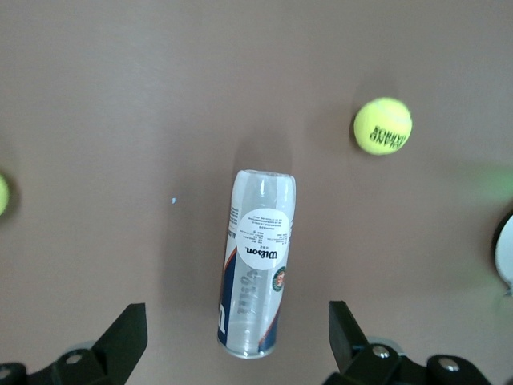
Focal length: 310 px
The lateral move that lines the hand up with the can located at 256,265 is 1.1 centimetres to the right.
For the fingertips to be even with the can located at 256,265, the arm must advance 17.5 centimetres.
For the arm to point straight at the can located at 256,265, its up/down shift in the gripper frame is 4.0 centimetres down.
